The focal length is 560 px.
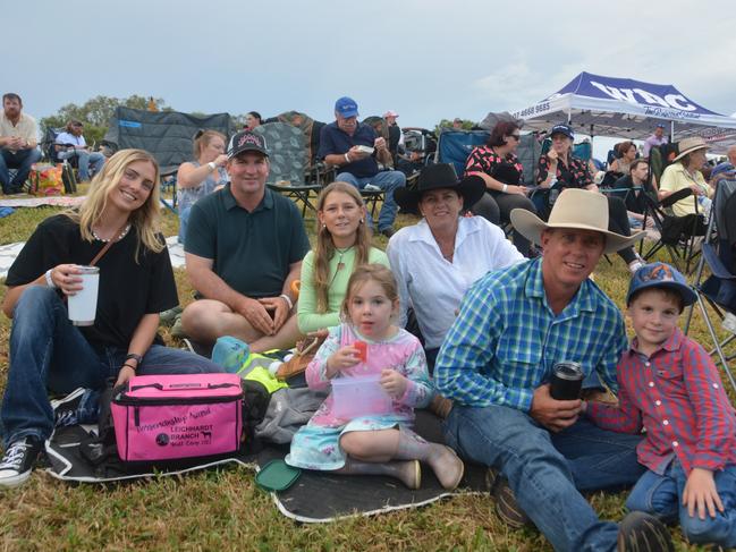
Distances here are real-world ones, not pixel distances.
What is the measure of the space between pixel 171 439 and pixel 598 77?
1920cm

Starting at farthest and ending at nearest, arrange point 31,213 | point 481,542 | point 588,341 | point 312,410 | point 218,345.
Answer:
point 31,213 → point 218,345 → point 312,410 → point 588,341 → point 481,542

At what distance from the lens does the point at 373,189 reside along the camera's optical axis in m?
7.25

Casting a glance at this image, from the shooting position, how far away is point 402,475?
7.85 feet

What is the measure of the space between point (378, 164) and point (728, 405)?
6366mm

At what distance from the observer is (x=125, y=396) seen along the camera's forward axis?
7.79 ft

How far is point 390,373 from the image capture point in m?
2.39

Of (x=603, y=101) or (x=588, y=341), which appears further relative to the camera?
(x=603, y=101)

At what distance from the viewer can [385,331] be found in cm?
275

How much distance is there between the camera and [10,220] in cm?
804

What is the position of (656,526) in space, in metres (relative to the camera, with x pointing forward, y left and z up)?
(1.66, -0.85, -0.74)

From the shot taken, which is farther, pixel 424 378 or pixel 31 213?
pixel 31 213

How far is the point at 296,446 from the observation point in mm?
2518

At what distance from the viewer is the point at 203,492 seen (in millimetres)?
2314

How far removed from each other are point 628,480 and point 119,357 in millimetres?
2516

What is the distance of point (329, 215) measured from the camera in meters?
3.43

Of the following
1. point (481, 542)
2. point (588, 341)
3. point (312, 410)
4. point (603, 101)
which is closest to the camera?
point (481, 542)

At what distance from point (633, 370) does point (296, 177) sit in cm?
772

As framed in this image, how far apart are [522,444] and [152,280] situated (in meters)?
2.08

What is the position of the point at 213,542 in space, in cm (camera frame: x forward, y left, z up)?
(201, 55, -95)

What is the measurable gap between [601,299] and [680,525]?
885 millimetres

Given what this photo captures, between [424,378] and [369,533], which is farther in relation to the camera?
[424,378]

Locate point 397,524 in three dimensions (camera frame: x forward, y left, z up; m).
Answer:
(2.13, -0.11, -0.94)
